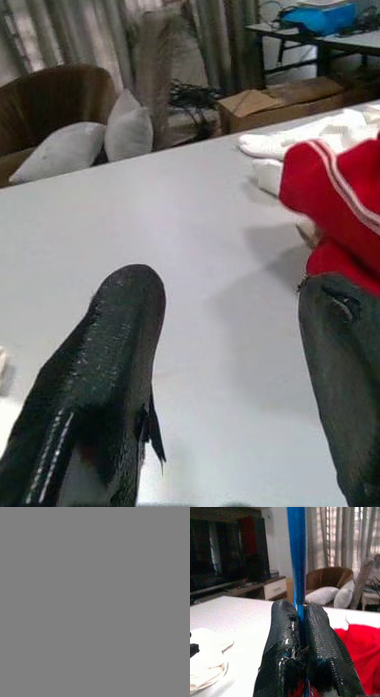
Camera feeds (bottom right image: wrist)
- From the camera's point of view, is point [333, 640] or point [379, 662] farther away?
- Point [379, 662].
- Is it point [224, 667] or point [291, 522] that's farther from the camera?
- Point [224, 667].
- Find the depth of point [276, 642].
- 63 mm.
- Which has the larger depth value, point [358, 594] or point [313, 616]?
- Point [358, 594].
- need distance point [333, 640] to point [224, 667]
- 376 mm.
